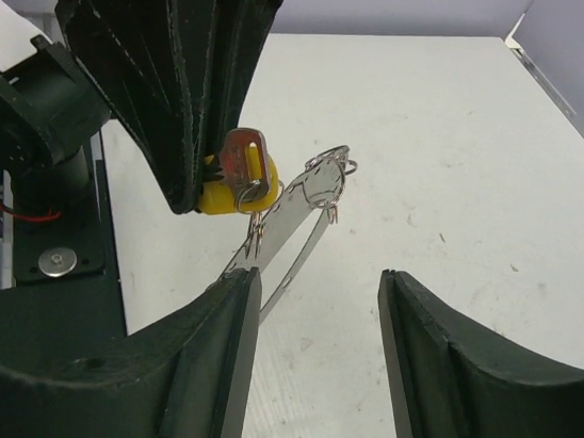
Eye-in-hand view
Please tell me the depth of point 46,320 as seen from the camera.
39.0 centimeters.
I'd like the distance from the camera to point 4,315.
38.6 centimeters.
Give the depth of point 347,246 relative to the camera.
49.6 centimeters.
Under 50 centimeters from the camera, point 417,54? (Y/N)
N.
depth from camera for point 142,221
46.7 centimeters.
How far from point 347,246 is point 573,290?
28.0 centimeters.
